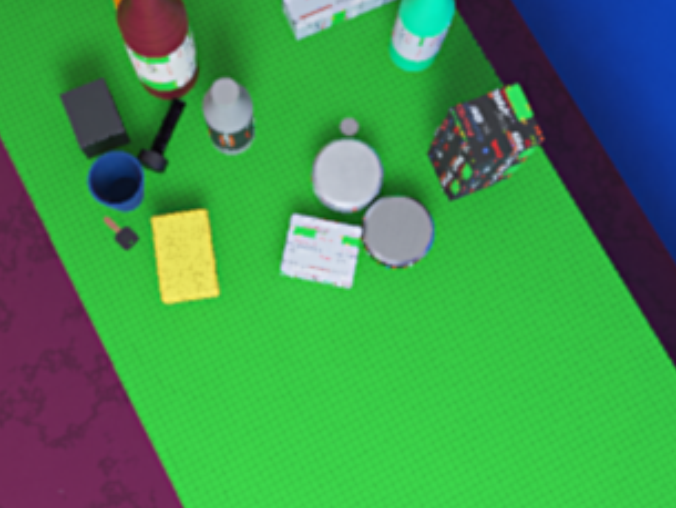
**Question:** Tell me the distance from the camera to the bolt at (162, 138). Round it.
**Answer:** 125 cm

**Question:** What distance is the sponge at (185, 256) from the camera at? Round it.
**Answer:** 122 cm

**Question:** What distance is the cup at (116, 180) from the camera at? Round it.
**Answer:** 127 cm

**Question:** Depth of the bottle at (424, 18) from the viewer? Round it.
**Answer:** 116 cm

**Question:** Work out how far point (41, 291) is from the camera's viewpoint. Round it.
**Answer:** 185 cm

**Question:** What depth does the camera see point (69, 96) at? Round it.
**Answer:** 123 cm

**Question:** what depth is point (171, 293) at
Round it.
**Answer:** 122 cm

**Question:** Say the depth of point (357, 466). Round it.
**Answer:** 123 cm

